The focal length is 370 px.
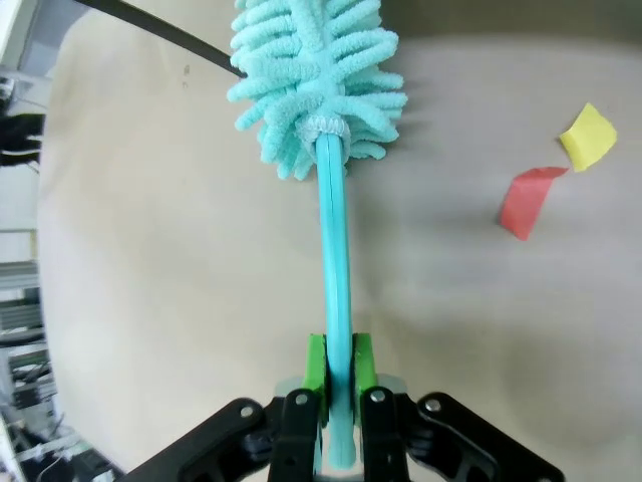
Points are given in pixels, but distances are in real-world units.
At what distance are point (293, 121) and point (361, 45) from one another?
0.042 meters

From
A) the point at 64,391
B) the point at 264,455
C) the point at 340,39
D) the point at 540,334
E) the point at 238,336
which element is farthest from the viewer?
the point at 64,391

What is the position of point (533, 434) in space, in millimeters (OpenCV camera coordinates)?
(122, 100, 157)

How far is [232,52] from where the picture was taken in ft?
0.799

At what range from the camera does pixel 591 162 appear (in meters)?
0.137

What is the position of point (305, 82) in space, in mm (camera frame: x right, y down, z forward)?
(-2, -65, 131)

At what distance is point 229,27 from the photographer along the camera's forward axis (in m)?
0.245

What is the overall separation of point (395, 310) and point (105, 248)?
30.6 centimetres

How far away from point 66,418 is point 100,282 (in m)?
0.344

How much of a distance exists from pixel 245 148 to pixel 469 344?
18.7cm

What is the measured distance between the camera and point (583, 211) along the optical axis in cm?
14.2

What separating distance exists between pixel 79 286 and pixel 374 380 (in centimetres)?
41.6

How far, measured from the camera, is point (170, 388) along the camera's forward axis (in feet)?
1.007

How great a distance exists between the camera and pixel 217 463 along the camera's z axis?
0.082m

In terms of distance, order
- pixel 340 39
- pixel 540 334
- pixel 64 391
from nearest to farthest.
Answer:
pixel 340 39, pixel 540 334, pixel 64 391

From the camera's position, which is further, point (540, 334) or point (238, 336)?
point (238, 336)

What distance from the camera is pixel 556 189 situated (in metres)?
0.149

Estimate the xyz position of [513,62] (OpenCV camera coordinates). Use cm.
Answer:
(10.6, -9.8, 15.3)

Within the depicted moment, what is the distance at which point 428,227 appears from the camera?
0.184 m

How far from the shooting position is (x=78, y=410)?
44.8cm

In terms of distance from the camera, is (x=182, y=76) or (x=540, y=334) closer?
(x=540, y=334)

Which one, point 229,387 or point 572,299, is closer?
point 572,299

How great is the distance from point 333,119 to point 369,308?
0.113 meters
